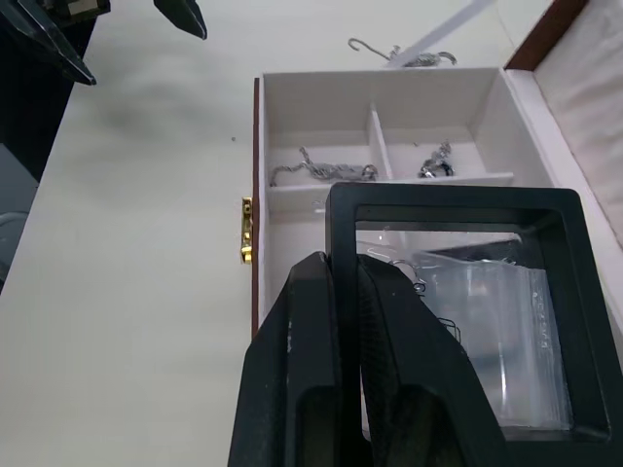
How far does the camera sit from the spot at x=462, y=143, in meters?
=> About 0.274 meters
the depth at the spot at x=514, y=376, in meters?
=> About 0.100 meters
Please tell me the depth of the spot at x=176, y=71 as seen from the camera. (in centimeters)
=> About 31.7 centimeters
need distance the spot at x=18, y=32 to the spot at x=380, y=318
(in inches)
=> About 8.9 inches
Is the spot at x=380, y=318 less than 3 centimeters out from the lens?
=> No
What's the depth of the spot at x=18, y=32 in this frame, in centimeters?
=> About 18.5 centimeters
